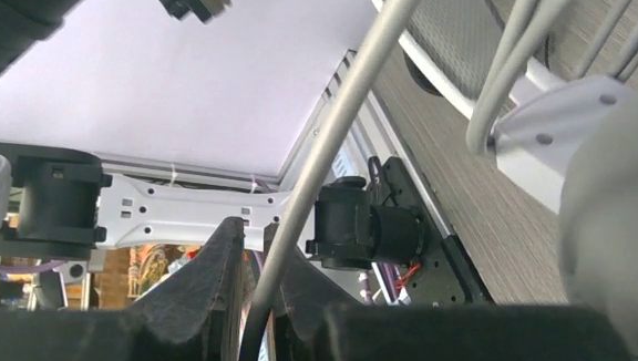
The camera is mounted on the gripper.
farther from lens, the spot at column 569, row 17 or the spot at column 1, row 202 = The spot at column 569, row 17.
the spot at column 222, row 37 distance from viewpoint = 655 mm.
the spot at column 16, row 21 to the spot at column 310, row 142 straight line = 672 mm.
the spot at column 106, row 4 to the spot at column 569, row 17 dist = 505 mm.
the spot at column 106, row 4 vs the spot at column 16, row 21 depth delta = 447 mm.
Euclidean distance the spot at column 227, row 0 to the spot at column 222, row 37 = 556 mm.
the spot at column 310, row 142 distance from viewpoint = 793 mm.
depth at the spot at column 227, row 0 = 131 mm.
